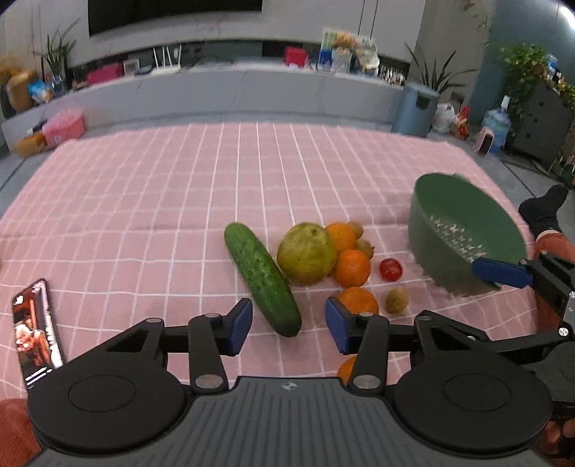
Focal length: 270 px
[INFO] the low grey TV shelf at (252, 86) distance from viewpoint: 147.3 cm
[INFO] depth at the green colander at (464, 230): 37.9 cm
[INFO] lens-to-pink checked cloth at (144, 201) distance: 36.2 cm
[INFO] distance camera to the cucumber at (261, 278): 25.6 cm
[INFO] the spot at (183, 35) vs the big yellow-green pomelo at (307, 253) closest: The big yellow-green pomelo at (307, 253)
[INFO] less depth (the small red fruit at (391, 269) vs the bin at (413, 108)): The small red fruit
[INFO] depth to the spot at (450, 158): 58.8 cm
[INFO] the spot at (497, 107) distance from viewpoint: 184.8 cm
